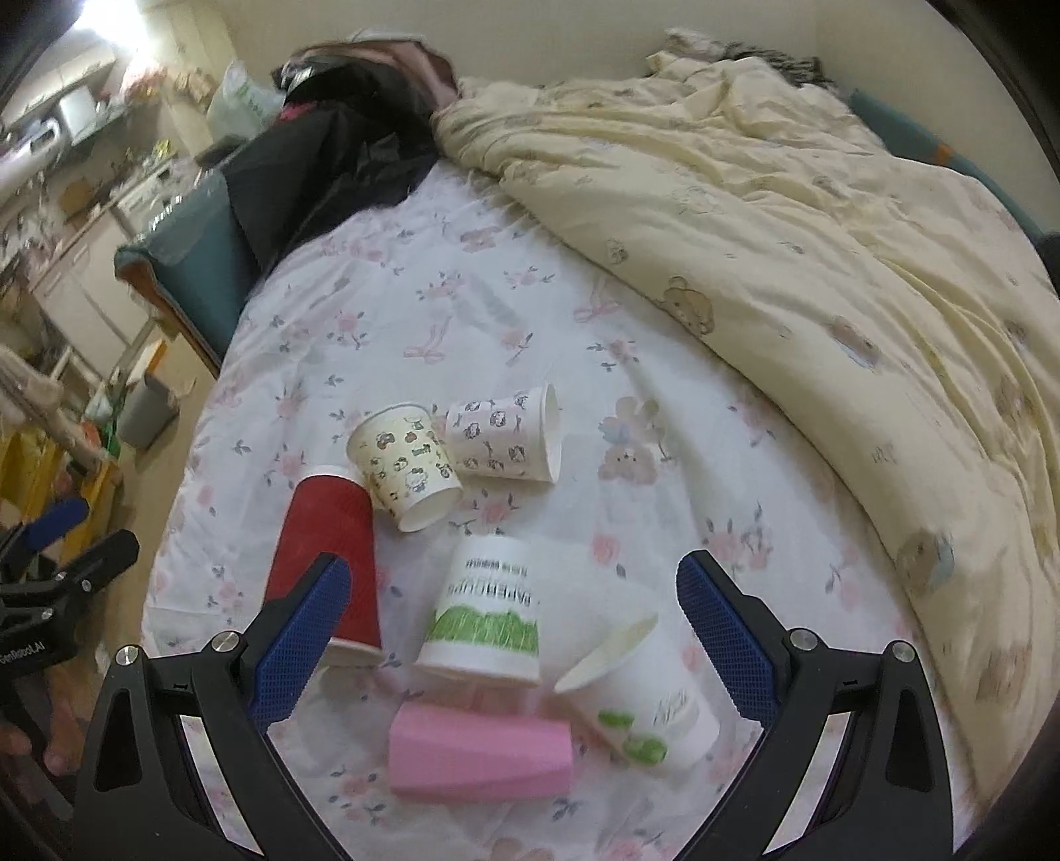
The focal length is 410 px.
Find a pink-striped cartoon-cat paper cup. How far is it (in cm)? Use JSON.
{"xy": [498, 438], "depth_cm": 26.6}
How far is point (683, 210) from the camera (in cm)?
32.1
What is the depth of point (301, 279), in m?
0.469
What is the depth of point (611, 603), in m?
0.248
